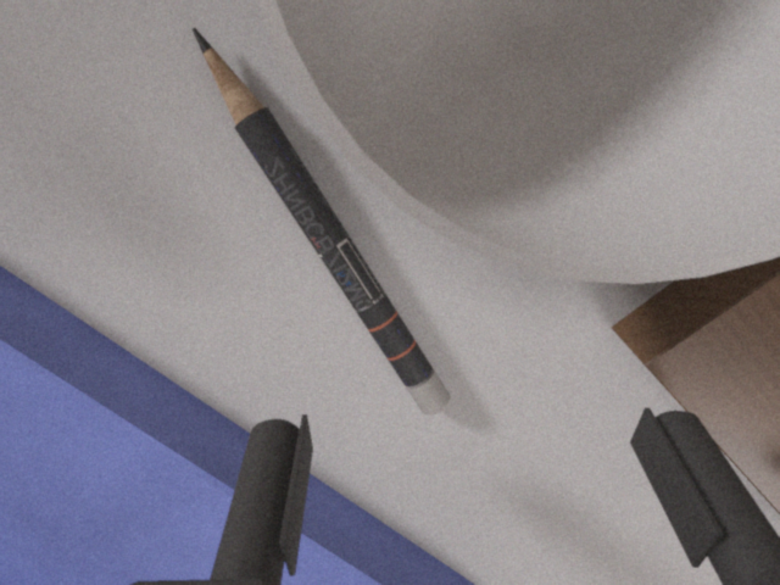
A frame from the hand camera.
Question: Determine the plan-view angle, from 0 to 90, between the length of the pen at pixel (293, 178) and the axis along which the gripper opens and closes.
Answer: 60°

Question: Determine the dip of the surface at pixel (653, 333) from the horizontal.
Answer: 90°

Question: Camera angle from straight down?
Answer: 21°

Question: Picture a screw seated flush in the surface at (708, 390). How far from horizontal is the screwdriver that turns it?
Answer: 90°

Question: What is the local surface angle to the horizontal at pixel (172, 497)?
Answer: 0°

